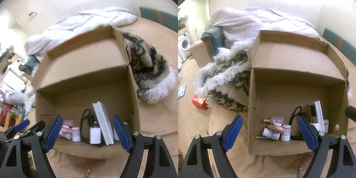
In this picture, how far from the camera is the white duvet at x=250, y=23 (mm)? 352
In this picture, how far from the camera is the pink bottle at x=276, y=120 (mm)? 232
In this picture, how far from the camera is the white remote at x=315, y=113 (mm)? 213
In this picture, how far from the camera is the open cardboard box at x=285, y=96 (mm)? 265
In this picture, how far from the camera is the red packet at x=200, y=102 (mm)? 653
